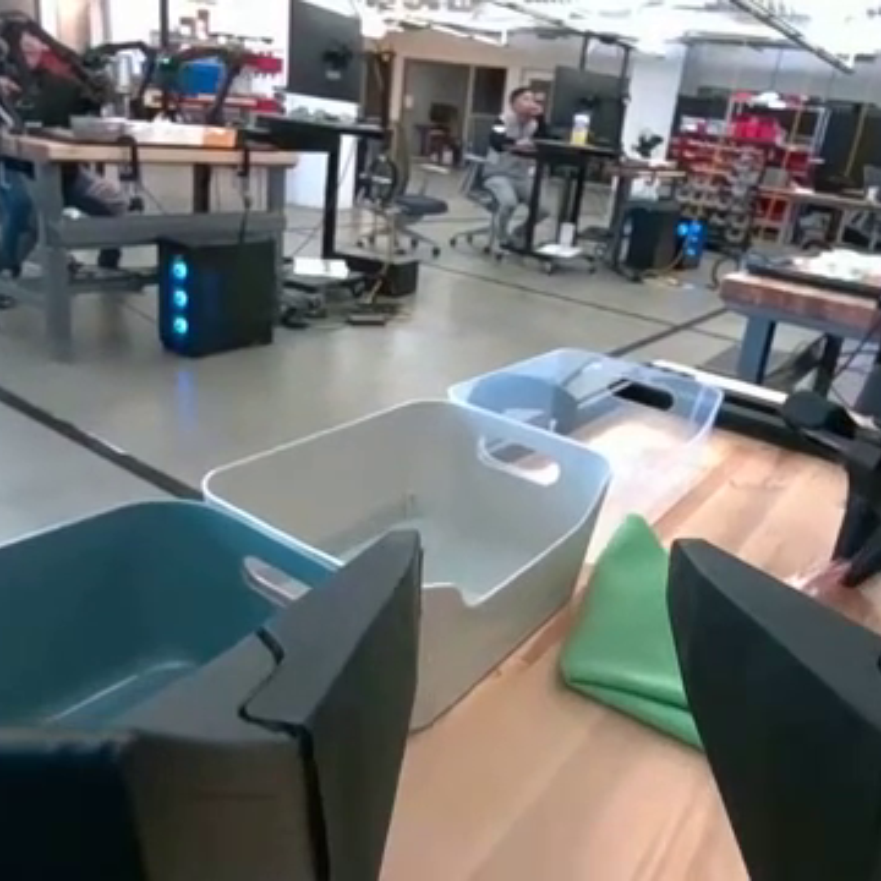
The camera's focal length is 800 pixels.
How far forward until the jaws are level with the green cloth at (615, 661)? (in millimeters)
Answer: around 231 mm
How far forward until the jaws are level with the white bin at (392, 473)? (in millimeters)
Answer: around 362 mm
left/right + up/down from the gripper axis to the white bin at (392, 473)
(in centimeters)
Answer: left 6.4 cm and down 12.9 cm
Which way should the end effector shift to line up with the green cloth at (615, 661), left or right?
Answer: right
